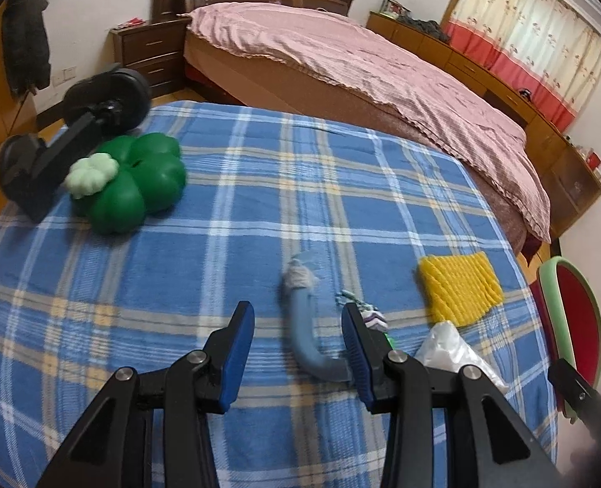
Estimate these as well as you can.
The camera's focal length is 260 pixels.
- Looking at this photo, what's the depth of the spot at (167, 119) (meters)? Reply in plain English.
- Close to 0.217 meters.
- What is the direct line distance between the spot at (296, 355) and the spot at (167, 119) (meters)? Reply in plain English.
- Somewhere around 0.249 meters.
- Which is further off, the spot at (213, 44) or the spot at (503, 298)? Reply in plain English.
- The spot at (213, 44) is farther.
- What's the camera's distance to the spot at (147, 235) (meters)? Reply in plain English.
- 0.145 meters.
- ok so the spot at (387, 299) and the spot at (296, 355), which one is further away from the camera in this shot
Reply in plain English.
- The spot at (387, 299) is the more distant one.
